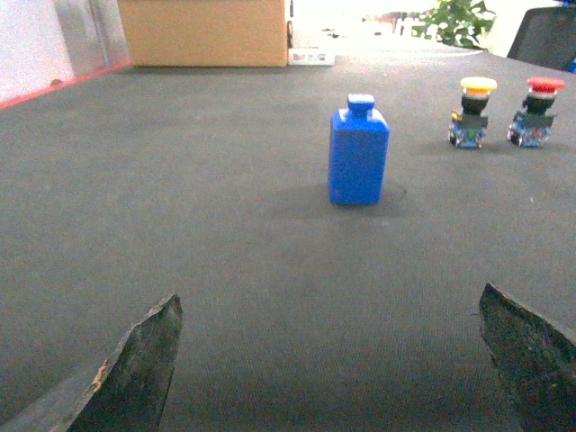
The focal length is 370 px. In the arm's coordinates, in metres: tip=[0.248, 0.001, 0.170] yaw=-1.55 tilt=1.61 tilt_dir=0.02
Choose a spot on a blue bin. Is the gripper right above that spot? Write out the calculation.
Blue bin: at (361, 130)
Spot straight below the gripper: below the picture
Offset right in the picture ≈ 0.047 m
Offset up in the picture ≈ 0.220 m
Picture right, in the arm's axes = (cos(yaw), sin(yaw)) = (cos(-1.55), sin(-1.55)) = (0.021, -1.000)
Picture up, in the arm's axes = (-sin(yaw), cos(yaw)) = (1.000, 0.021)
Move = offset right · picture right + offset up · picture up = 0.047 · (0.021, -1.000) + 0.220 · (1.000, 0.021) = (0.221, -0.042) m
Goal = tip + move = (0.248, 0.001) + (0.221, -0.042) = (0.469, -0.041) m
Distance to move = √(0.221² + (-0.042)²) = 0.225 m
Lined up (within 0.02 m)? 0.225 ≥ 0.02, so no
